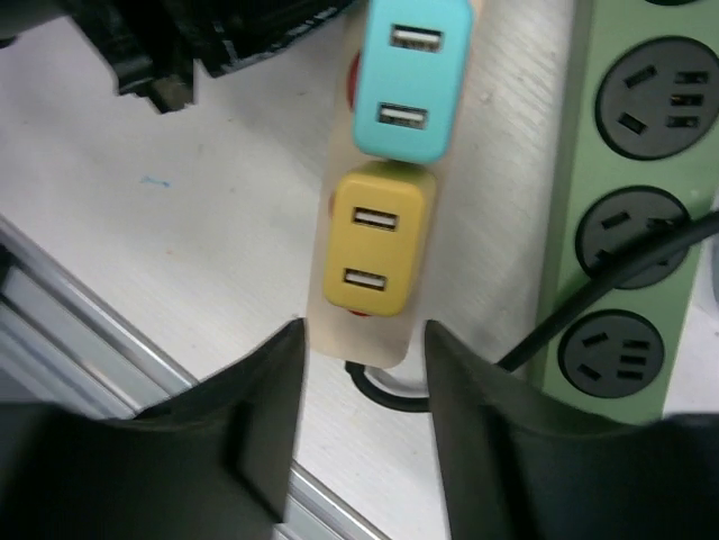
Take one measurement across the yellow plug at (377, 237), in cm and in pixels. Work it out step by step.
Actual size ≈ 2.7 cm
Endpoints: (329, 229), (424, 245)
Size in the image = √((424 − 329)² + (245 − 229)²) = 96 px
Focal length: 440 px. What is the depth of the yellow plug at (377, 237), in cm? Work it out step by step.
Distance = focal length × actual size ÷ size in the image = 440 × 2.7 ÷ 96 = 12.4 cm
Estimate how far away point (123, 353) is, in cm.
25.5
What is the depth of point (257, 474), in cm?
7.8
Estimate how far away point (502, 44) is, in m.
0.168
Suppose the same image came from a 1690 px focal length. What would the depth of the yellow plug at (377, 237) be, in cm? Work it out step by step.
Distance = focal length × actual size ÷ size in the image = 1690 × 2.7 ÷ 96 = 47.5 cm
